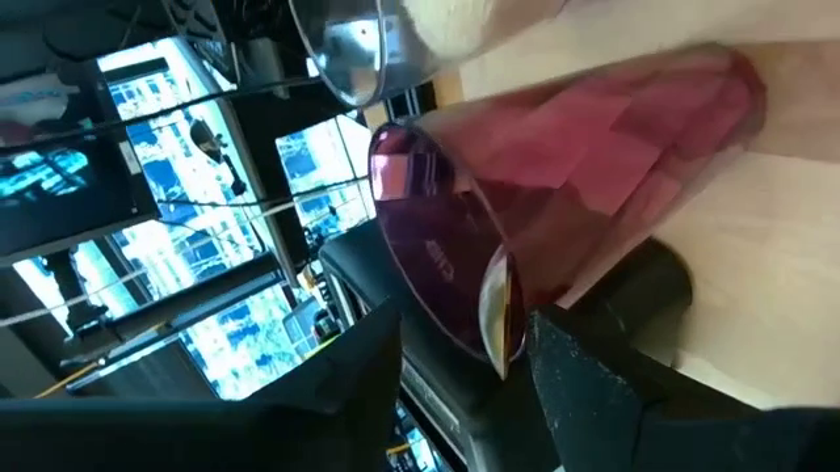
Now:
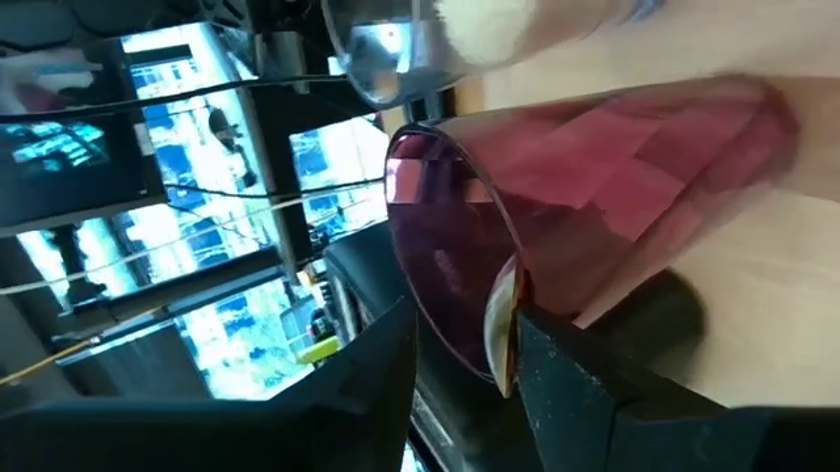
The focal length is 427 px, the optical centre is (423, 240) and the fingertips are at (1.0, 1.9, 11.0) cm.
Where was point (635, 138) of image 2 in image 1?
[608, 114]
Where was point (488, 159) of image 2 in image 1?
[467, 150]
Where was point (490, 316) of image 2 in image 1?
[485, 301]
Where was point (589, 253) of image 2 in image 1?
[570, 227]
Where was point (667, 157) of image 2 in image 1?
[641, 131]
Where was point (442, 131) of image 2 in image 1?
[420, 127]
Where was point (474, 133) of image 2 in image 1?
[451, 126]
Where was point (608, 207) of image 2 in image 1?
[584, 185]
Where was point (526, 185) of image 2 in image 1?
[507, 171]
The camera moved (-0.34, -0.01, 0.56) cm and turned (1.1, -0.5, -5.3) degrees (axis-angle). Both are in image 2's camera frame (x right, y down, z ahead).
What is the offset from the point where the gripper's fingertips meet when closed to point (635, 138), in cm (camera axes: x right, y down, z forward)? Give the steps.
Same point in image 1: (608, 114)
Lens distortion: small, but the parallax is too slight for a reliable depth
Depth by eye: about 13.7 cm
Right of the camera = (x - centre x) * depth / focal length = (635 - 423) * 13.7 / 427 = 6.8 cm
Down from the camera = (y - centre y) * depth / focal length = (138 - 240) * 13.7 / 427 = -3.3 cm
Offset = (right, down, depth) - fingertips = (6.8, -3.3, 13.7) - (1.0, 1.9, 11.0) = (5.8, -5.2, 2.7) cm
Between the fingers? no
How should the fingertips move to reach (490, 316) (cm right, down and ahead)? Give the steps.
Same point in image 1: (485, 301)
Lens distortion: small
Corrected for the turn = (485, 301) rotated by (-1.1, 0.5, 5.3) degrees = (483, 315)
Disparity in x = 483 - 490 = -7 px, too small to triangulate
Depth by eye: about 11.8 cm
Right of the camera = (x - centre x) * depth / focal length = (490 - 423) * 11.8 / 427 = 1.9 cm
Down from the camera = (y - centre y) * depth / focal length = (316 - 240) * 11.8 / 427 = 2.1 cm
Offset = (right, down, depth) - fingertips = (1.9, 2.1, 11.8) - (1.0, 1.9, 11.0) = (0.9, 0.2, 0.8) cm
Between the fingers? maybe
